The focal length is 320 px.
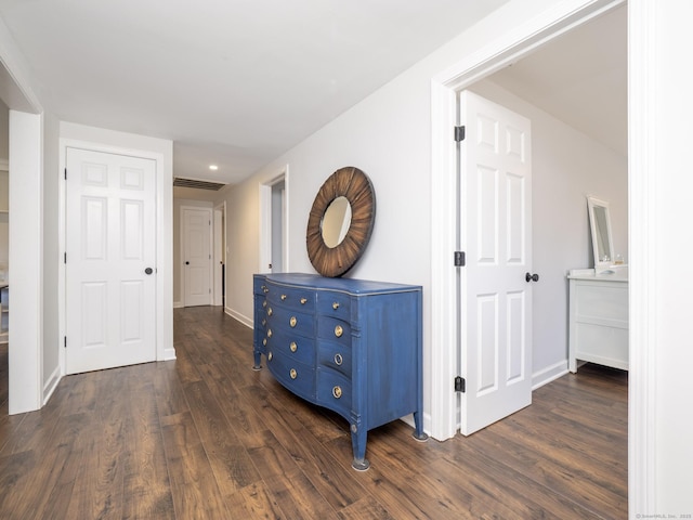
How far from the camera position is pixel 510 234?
211cm

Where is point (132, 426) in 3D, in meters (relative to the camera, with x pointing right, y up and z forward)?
(-1.34, -1.04, 2.00)

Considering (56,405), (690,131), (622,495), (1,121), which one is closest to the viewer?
(690,131)

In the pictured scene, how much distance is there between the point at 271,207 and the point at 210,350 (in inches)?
78.5

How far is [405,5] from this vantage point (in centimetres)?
153

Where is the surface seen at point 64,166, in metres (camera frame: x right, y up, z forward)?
(-2.55, 0.85, 2.88)

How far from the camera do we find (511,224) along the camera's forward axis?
83.4 inches

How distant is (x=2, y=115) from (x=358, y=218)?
3262mm

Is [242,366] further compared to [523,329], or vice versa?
[242,366]

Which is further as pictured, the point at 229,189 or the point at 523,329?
the point at 229,189

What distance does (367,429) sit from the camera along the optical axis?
5.43ft

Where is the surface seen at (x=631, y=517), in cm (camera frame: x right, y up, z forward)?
(98, -88, 109)

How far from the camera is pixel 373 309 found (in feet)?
5.53

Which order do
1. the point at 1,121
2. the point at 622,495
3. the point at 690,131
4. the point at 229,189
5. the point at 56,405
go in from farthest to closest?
the point at 229,189, the point at 1,121, the point at 56,405, the point at 622,495, the point at 690,131

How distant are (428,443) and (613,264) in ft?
9.26

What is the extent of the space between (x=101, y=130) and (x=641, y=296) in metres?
4.10

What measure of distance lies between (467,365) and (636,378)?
87cm

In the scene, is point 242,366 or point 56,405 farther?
point 242,366

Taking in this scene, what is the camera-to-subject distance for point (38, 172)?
2180 mm

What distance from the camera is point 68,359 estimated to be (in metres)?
2.91

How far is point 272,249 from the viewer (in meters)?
4.51

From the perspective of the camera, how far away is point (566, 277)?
9.46 feet

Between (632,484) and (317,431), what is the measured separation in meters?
1.46
